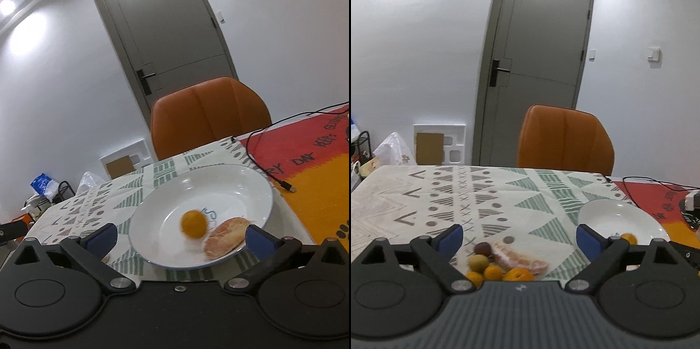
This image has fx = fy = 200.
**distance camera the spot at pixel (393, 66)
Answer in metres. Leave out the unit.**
1.199

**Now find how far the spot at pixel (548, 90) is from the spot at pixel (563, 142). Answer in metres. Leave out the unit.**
0.987

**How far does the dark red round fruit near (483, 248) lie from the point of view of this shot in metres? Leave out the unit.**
0.268

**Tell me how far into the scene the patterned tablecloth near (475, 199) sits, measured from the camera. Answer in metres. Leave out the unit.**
0.396

